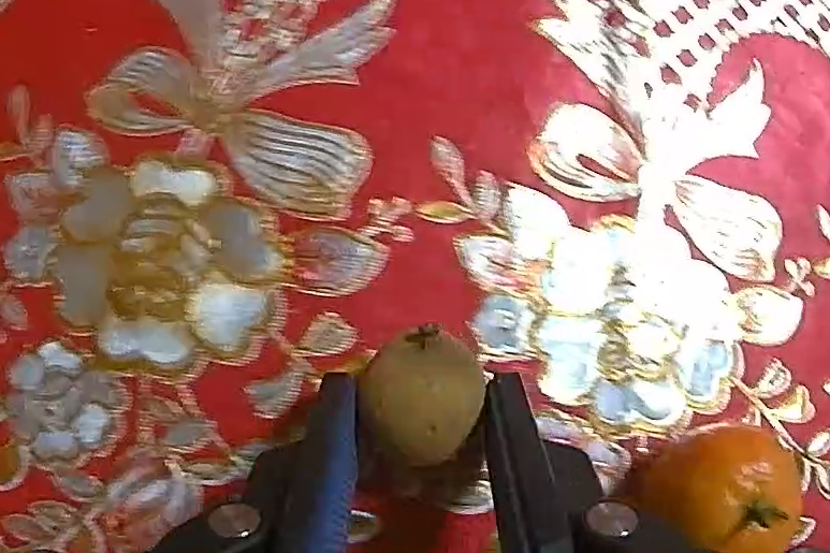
camera depth of the tan fruit located at (424, 382): 11.1 centimeters
the tan fruit located at (424, 382) grasp width: 2.1 centimeters
